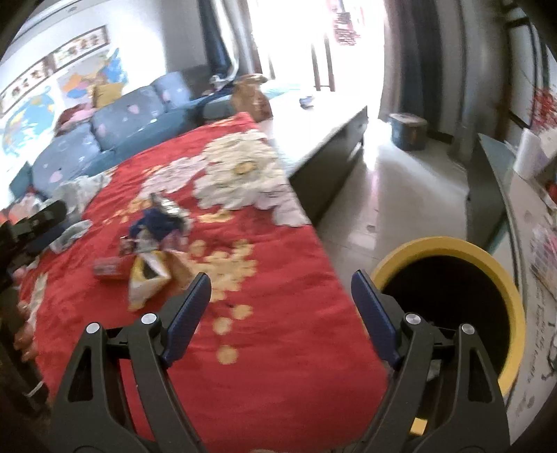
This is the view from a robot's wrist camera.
In this picture, how far from the camera is the spot at pixel [377, 101] in centimetres? Round it.
163 cm

How much further away from here is the spot at pixel [301, 73] than the spot at pixel [326, 398] in centimetres? Round it.
202 cm

For this image, determine the depth of the spot at pixel [116, 95]. Answer in centimetres. Round it.
180 cm

Does the spot at pixel [366, 237] appear closer to the camera than the spot at pixel [187, 168] in this picture?
Nope

Estimate how far from the lens the spot at pixel [261, 117] is. Answer in centimetres. Round it.
101 cm

Estimate the distance that separates the spot at pixel [366, 237] and the spot at pixel [116, 95]. Answer in centimetres. Round it.
314 cm

